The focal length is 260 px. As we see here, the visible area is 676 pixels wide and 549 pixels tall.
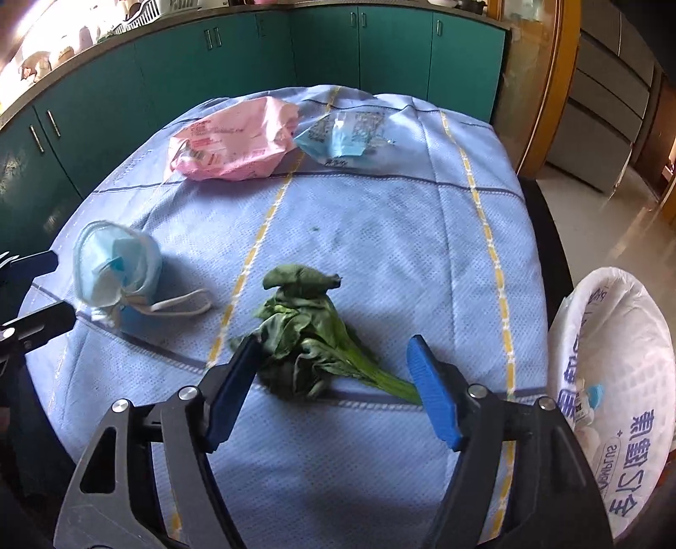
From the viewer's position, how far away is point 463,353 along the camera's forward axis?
11.8 cm

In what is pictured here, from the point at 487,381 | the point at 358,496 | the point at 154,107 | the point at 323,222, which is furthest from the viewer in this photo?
the point at 154,107

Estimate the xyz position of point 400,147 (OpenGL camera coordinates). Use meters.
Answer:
(0.065, 0.125, -0.229)

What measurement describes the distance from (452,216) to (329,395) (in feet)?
0.478

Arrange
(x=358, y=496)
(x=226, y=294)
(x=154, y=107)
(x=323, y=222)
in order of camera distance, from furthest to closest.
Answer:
1. (x=154, y=107)
2. (x=323, y=222)
3. (x=226, y=294)
4. (x=358, y=496)

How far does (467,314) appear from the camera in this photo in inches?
5.13

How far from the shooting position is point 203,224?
182mm

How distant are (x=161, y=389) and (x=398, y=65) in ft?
5.653

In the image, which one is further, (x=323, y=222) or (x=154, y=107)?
(x=154, y=107)

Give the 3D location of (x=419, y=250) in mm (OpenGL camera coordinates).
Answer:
(53, 15, -156)

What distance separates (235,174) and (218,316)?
0.395 ft

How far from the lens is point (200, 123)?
184 mm

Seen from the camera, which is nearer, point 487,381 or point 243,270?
point 487,381

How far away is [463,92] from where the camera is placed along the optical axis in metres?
1.138

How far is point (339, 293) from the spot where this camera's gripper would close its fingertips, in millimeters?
29

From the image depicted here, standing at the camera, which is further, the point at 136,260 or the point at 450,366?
the point at 136,260

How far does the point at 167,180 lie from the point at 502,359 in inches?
13.20

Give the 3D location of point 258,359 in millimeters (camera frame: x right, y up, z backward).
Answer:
(-33, -38, -108)

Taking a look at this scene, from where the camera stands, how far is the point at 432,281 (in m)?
0.143

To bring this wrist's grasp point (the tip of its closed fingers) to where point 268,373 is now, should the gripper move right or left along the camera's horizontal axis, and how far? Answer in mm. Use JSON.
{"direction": "left", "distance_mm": 31}

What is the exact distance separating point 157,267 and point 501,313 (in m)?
0.207

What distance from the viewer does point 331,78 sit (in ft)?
4.320

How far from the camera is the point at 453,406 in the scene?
0.214 feet

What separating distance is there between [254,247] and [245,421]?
107 mm

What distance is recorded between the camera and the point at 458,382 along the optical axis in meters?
0.077

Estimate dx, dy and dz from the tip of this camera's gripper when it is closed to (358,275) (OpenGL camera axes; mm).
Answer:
(13, 36, -18)

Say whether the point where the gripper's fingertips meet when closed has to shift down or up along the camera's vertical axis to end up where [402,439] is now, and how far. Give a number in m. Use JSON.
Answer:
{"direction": "down", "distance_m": 0.038}
